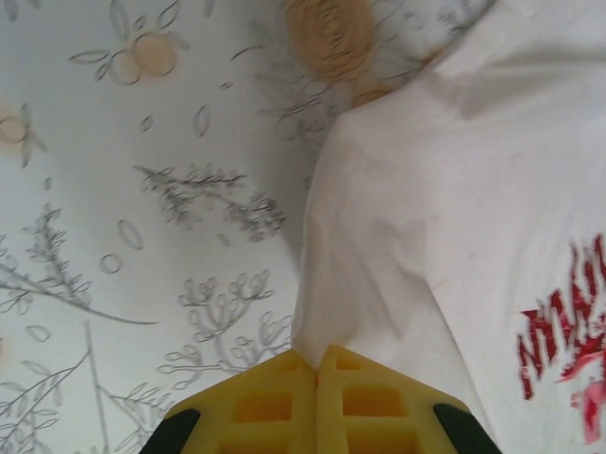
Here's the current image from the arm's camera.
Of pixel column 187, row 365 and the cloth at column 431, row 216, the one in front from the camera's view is pixel column 187, row 365.
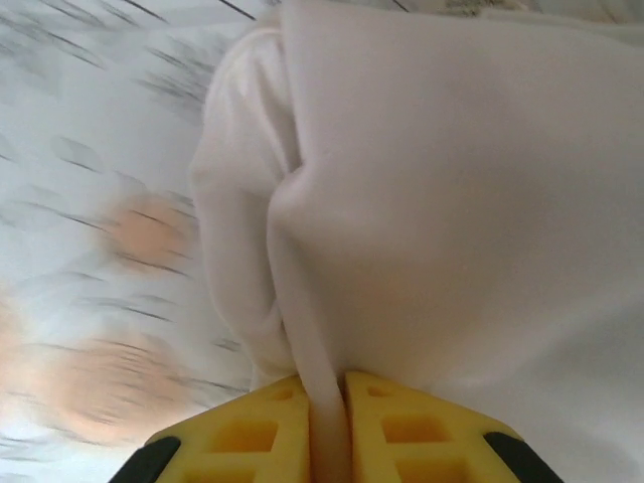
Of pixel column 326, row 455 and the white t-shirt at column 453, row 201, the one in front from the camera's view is pixel column 326, row 455.
